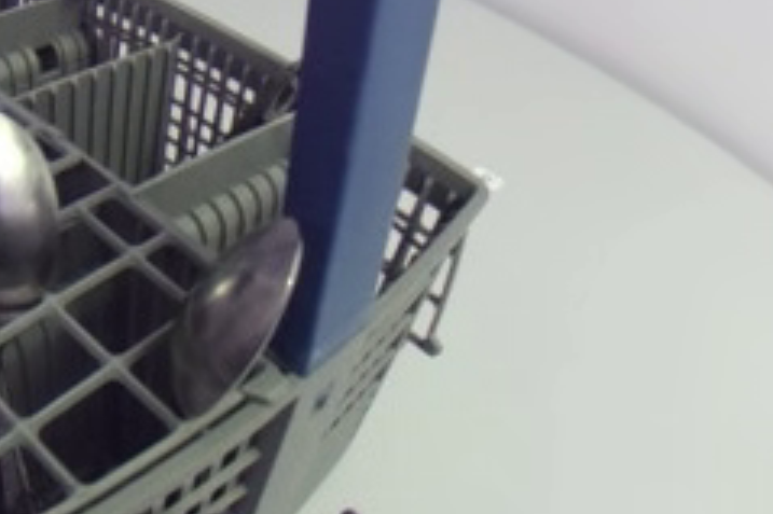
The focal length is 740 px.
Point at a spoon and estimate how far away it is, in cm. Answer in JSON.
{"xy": [234, 308], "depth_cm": 10.0}
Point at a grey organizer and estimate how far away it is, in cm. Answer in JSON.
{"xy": [17, 441], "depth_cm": 10.3}
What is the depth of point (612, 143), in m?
0.473
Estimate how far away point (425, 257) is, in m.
0.157
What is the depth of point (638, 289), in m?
0.365
